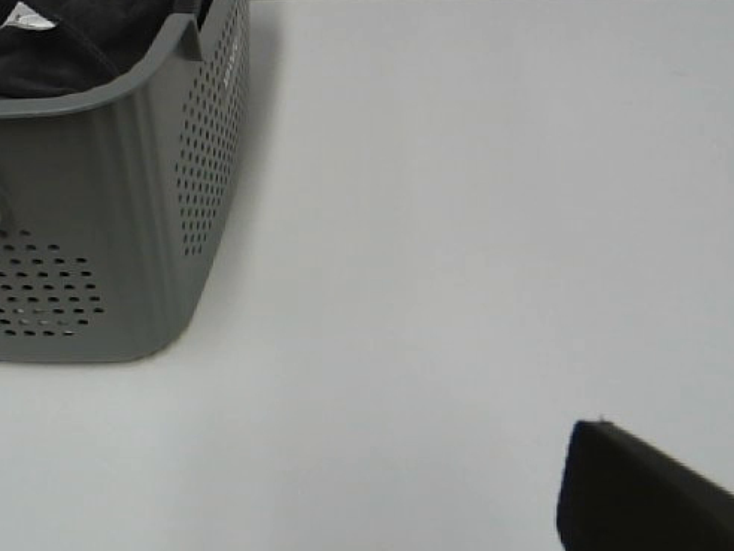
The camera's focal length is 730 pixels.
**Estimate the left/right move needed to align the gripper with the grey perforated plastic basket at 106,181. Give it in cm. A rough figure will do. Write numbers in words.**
Left by seven centimetres

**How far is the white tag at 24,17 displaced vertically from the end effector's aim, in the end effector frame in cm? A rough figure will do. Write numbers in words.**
Up by six centimetres

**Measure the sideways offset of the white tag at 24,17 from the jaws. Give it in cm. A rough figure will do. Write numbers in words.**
Left by thirteen centimetres

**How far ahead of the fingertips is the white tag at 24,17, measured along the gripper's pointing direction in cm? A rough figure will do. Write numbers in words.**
Thirty-four centimetres

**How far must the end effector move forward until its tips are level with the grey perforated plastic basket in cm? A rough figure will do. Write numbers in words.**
Twenty centimetres

